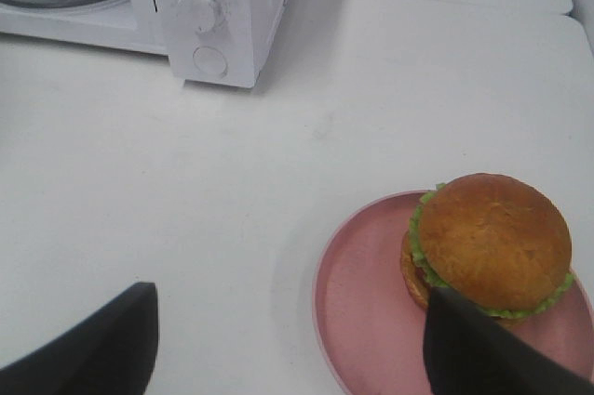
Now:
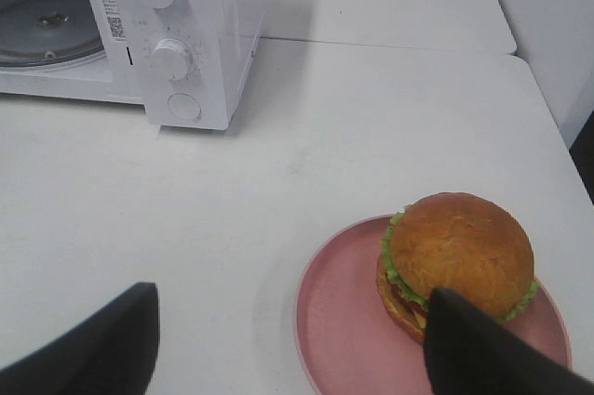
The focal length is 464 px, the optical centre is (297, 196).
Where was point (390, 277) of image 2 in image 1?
[416, 259]
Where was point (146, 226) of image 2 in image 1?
[167, 185]
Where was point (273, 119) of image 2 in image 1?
[302, 77]
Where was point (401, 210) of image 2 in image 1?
[433, 188]
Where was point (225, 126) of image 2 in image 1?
[252, 84]
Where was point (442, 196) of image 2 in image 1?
[480, 178]
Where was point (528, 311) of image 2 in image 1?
[558, 302]
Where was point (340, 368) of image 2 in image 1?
[356, 346]
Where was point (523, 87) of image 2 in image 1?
[575, 55]
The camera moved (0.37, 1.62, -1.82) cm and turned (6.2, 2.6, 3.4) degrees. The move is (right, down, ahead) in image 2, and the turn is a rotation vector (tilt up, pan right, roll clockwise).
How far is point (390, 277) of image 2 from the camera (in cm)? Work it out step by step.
In image 1: (416, 259)
Lens distortion: small
Without the rotation = (416, 259) rotated by (-6.2, -2.6, -3.4) degrees = (401, 303)
Shift in y = 303 - 277 = 26 px
Pixels from centre = 303 - 196 = 107 px
Depth = (focal length * move down - pixels from centre * move ahead) / shift = (464 * 1.62 - 107 * (-1.82)) / 26 = (751.68 - (-194.74)) / 26 = 946.42 / 26 = 36.4 cm
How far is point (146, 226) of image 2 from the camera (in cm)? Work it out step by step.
In image 1: (167, 185)
Lens distortion: small
Without the rotation = (167, 185) rotated by (-6.2, -2.6, -3.4) degrees = (144, 244)
Shift in y = 244 - 226 = 18 px
Pixels from centre = 244 - 196 = 48 px
Depth = (focal length * move down - pixels from centre * move ahead) / shift = (464 * 1.62 - 48 * (-1.82)) / 18 = (751.68 - (-87.36)) / 18 = 839.04 / 18 = 46.6 cm
